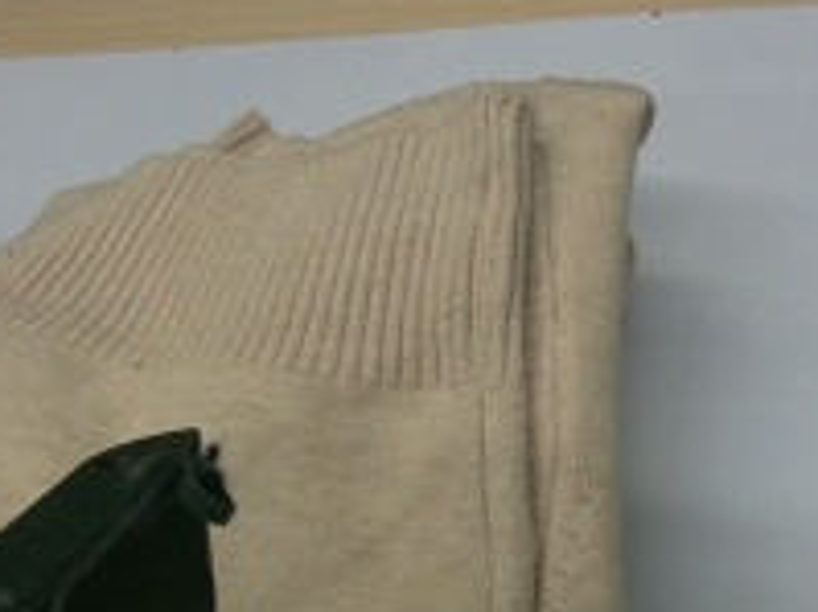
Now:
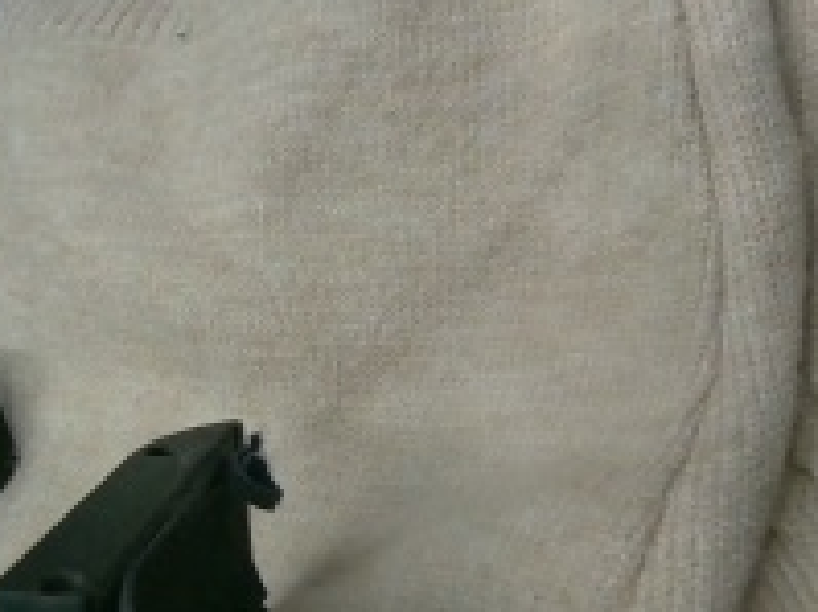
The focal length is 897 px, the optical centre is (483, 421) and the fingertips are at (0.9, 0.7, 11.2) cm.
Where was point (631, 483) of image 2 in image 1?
out of view
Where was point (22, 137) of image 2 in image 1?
out of view
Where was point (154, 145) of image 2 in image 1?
[102, 435]
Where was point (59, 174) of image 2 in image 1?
[14, 435]
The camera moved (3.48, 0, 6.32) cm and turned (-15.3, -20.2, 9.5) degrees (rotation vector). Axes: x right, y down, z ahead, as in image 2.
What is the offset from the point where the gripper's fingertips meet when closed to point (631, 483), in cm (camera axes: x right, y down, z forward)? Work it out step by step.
In image 1: out of view, so can't triangulate
Depth by eye ≈ 7.8 cm
Right of the camera = (x - centre x) · depth / focal length = (631 - 483) · 7.8 / 897 = 1.3 cm
Down from the camera = (y - centre y) · depth / focal length = (483 - 421) · 7.8 / 897 = 0.5 cm
From the fingertips = (right, down, depth) - fingertips = (1.3, 0.5, 7.8) - (0.9, 0.7, 11.2) = (0.4, -0.2, -3.4) cm
Between the fingers? maybe
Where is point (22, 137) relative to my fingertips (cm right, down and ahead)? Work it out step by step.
In image 1: out of view, so can't triangulate
Depth by eye ≈ 14.4 cm
Right of the camera = (x - centre x) · depth / focal length = (22 - 483) · 14.4 / 897 = -7.4 cm
Down from the camera = (y - centre y) · depth / focal length = (137 - 421) · 14.4 / 897 = -4.6 cm
From the fingertips = (right, down, depth) - fingertips = (-7.4, -4.6, 14.4) - (0.9, 0.7, 11.2) = (-8.3, -5.3, 3.2) cm
Between the fingers? no
